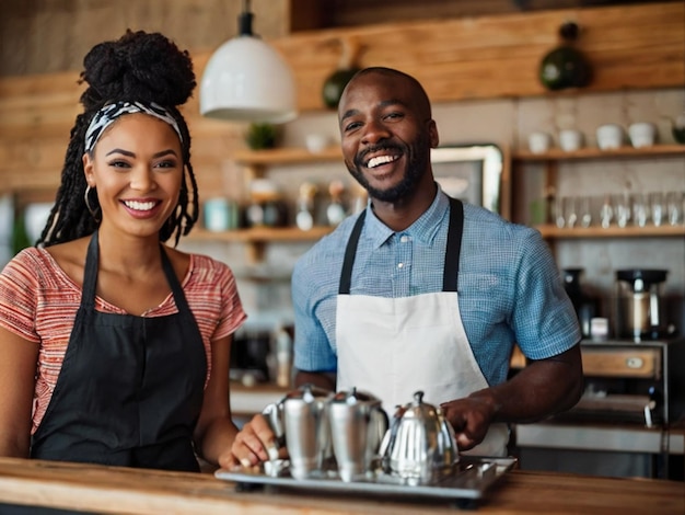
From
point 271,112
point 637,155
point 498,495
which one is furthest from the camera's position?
point 637,155

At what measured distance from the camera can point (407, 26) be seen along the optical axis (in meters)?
5.13

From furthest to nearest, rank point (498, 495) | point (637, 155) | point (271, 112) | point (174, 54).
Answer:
point (637, 155) > point (271, 112) > point (174, 54) > point (498, 495)

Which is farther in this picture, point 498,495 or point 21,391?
point 21,391

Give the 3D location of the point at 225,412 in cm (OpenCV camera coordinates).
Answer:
(-28, 37, 230)

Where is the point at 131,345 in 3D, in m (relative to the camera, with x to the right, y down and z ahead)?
(-0.46, 0.19, 2.11)

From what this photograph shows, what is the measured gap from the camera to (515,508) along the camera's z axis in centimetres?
151

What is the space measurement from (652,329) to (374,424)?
2956 mm

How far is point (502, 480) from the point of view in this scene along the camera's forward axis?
1.74 metres

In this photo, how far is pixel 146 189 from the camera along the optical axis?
2.10 meters

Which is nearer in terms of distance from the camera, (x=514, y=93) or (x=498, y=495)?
(x=498, y=495)

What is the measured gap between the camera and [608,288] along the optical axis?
187 inches

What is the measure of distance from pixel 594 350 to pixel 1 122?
4.03 metres

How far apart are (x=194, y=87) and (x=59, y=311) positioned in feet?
2.16

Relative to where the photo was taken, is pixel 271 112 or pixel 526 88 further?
pixel 526 88

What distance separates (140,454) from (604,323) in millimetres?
2746

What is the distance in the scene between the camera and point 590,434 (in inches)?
155

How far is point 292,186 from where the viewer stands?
543cm

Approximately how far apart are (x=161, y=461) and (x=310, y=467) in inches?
23.2

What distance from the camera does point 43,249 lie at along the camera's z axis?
2174 mm

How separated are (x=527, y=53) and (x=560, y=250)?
3.33 ft

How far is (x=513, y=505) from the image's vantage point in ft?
5.03

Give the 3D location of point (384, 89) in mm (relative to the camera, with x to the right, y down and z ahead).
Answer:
(101, -403, 2305)
